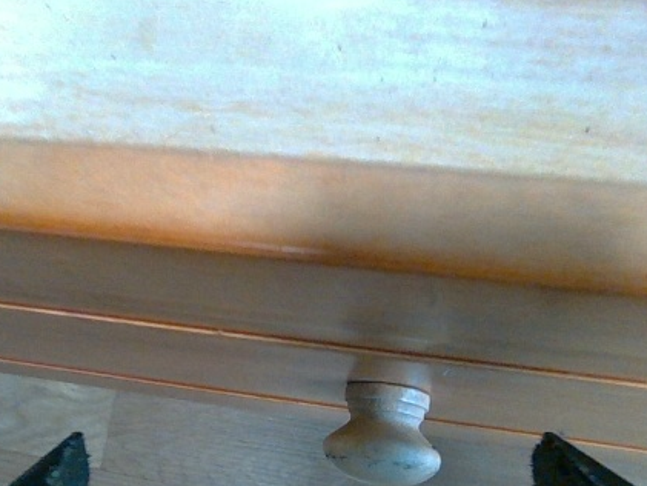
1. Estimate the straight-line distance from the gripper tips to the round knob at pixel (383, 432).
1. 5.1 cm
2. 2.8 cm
2
